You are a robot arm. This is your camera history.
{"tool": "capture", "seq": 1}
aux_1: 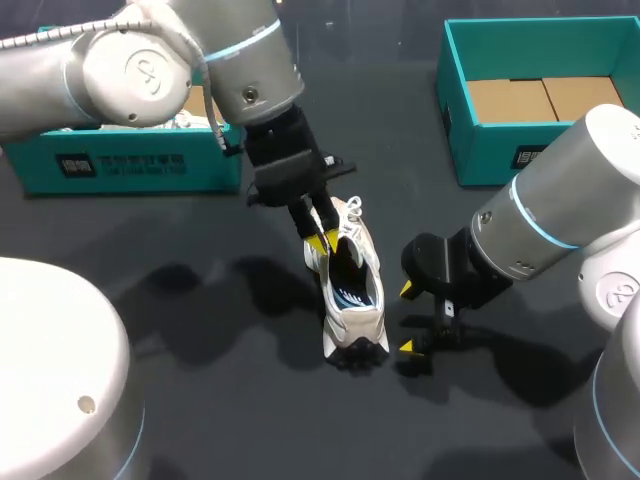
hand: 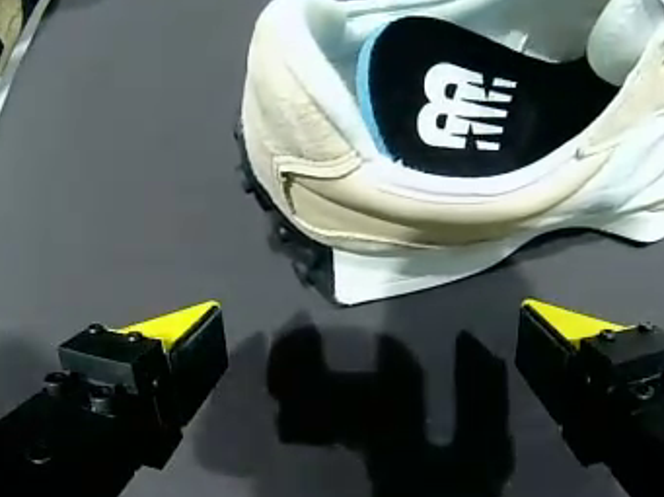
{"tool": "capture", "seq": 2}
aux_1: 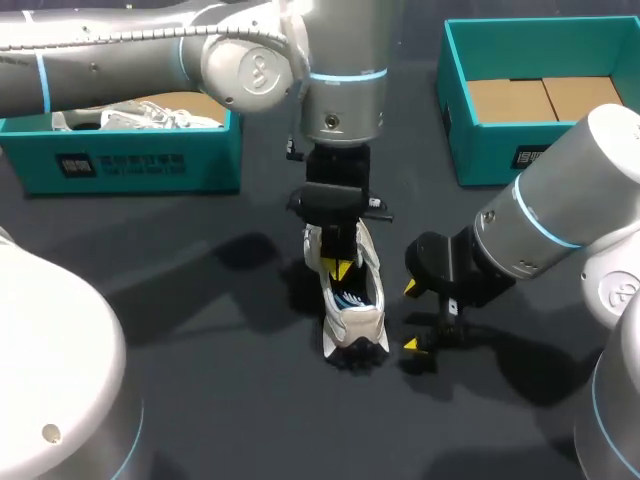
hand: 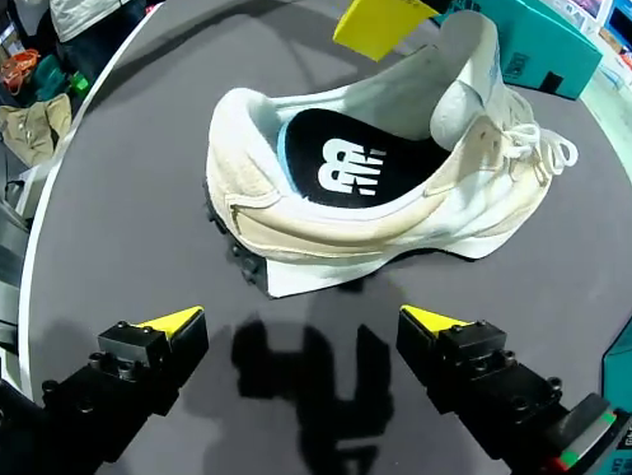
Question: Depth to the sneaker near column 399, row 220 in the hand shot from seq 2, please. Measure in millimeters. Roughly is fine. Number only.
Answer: 109

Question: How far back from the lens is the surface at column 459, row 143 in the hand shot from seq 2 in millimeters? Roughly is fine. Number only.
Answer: 92

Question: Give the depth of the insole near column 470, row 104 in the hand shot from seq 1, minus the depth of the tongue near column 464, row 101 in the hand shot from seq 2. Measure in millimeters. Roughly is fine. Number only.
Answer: 36

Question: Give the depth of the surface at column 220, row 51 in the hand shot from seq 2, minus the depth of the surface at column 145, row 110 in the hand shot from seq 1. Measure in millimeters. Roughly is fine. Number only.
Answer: 66

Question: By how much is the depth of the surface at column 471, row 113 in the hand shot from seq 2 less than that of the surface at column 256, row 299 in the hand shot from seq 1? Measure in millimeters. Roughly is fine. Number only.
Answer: 105

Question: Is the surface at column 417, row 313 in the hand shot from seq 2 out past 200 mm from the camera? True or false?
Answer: false

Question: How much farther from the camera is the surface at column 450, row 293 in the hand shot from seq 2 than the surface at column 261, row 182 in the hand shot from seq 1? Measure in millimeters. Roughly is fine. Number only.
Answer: 65

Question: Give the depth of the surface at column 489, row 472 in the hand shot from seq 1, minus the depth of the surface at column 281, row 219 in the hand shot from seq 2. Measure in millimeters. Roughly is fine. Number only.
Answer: 52

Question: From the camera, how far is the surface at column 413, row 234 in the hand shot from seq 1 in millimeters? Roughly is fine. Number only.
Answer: 119

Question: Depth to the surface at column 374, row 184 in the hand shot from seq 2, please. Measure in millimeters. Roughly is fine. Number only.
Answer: 129

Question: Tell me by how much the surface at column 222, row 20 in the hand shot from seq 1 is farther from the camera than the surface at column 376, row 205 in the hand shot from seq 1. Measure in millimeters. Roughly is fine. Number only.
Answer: 139

